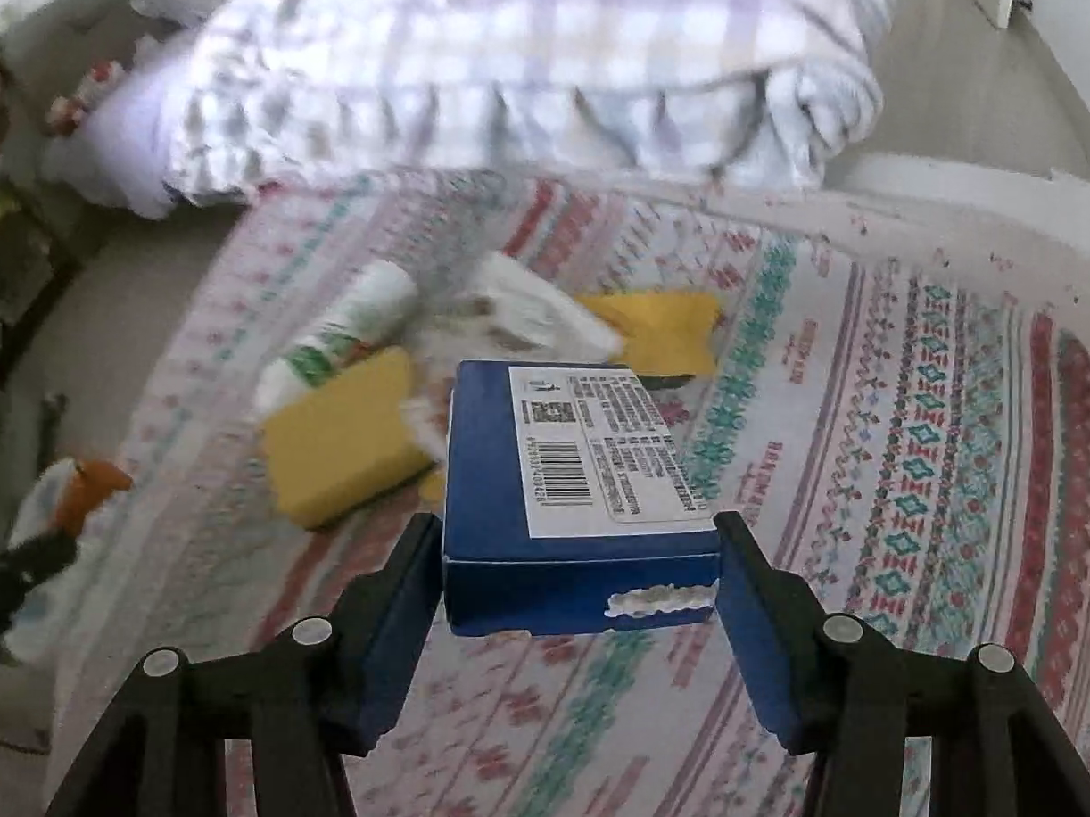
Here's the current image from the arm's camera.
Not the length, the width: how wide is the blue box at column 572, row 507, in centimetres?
5.2 cm

